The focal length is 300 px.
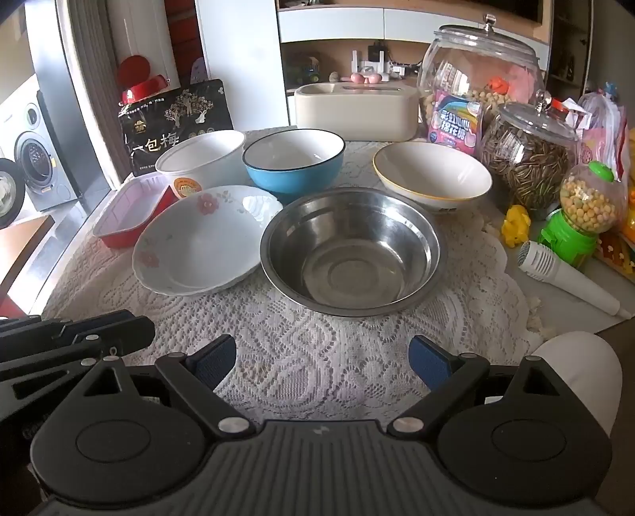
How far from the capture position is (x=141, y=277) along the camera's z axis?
10.74 inches

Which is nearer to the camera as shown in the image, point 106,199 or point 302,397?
point 302,397

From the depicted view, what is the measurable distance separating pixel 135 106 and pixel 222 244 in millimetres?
389

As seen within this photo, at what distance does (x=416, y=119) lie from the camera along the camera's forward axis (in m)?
0.50

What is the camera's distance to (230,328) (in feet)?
0.90

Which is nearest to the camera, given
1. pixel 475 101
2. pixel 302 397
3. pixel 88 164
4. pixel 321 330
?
pixel 302 397

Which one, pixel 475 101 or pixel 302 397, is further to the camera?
pixel 475 101

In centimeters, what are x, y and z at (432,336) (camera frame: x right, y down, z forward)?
(10.0, 6.2, 25.1)

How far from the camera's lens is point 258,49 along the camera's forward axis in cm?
128.0

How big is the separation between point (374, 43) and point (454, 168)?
68.59 inches

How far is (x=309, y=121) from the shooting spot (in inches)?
20.40

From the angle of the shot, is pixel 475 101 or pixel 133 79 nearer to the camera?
pixel 475 101

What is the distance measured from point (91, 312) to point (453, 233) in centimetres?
46.8

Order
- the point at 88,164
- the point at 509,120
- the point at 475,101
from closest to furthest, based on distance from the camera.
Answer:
the point at 509,120
the point at 475,101
the point at 88,164

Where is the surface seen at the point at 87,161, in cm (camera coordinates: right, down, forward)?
(-140.9, -64.2, 127.6)

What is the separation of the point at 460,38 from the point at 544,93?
215 mm

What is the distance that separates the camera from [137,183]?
17.95 inches

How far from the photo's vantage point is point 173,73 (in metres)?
1.32

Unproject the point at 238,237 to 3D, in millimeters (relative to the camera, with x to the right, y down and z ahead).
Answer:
(-102, -38, 352)

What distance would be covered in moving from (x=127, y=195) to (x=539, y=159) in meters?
0.66

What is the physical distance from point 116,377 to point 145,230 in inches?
12.59

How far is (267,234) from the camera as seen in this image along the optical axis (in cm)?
27.7

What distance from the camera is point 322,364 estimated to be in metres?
0.24
